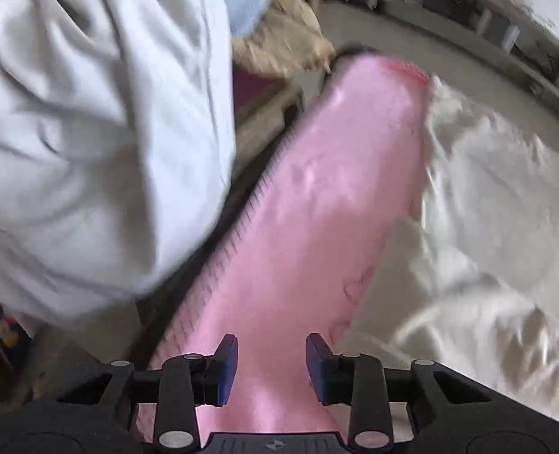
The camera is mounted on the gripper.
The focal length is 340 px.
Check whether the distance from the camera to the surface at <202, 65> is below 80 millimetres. no
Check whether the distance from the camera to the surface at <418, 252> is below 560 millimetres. yes
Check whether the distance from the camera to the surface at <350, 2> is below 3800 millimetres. yes
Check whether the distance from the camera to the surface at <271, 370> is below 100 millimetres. no
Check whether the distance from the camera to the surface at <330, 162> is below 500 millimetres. yes
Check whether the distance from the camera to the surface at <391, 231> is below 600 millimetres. yes
